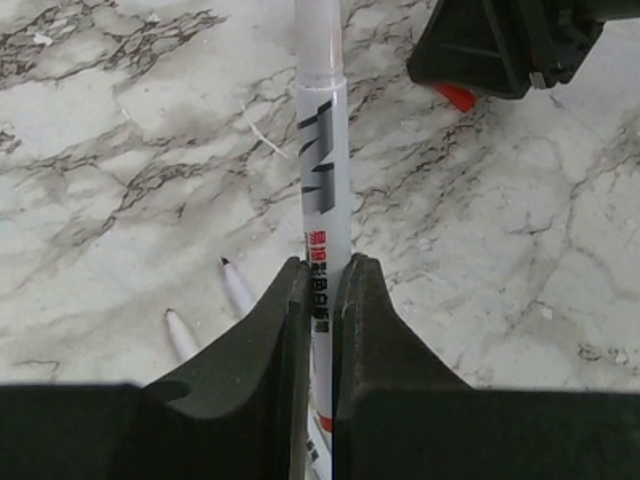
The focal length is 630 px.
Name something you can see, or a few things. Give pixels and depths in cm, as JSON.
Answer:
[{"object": "silvery-white pen", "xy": [320, 90], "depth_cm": 11.6}]

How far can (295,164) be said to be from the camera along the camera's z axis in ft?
1.047

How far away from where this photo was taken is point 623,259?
1.121ft

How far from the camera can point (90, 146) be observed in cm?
30.0

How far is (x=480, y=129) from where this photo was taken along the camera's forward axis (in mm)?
349

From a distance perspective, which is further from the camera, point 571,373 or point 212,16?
point 212,16

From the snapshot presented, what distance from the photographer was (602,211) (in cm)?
34.9

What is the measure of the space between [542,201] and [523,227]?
0.071 feet

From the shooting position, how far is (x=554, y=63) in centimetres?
26.0

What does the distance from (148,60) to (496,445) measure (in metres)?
0.321

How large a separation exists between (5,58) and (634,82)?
0.363 metres

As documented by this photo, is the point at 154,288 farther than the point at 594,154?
No

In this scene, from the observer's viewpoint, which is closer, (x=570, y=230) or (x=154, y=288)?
(x=154, y=288)

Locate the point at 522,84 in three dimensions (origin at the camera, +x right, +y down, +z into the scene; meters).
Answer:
(0.094, -0.072, 0.282)

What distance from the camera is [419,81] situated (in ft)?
1.120

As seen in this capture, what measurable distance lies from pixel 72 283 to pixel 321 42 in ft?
0.677

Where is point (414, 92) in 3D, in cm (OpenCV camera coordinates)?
(5.4, -8.3, 34.8)

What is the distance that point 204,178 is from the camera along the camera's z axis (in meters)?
0.307
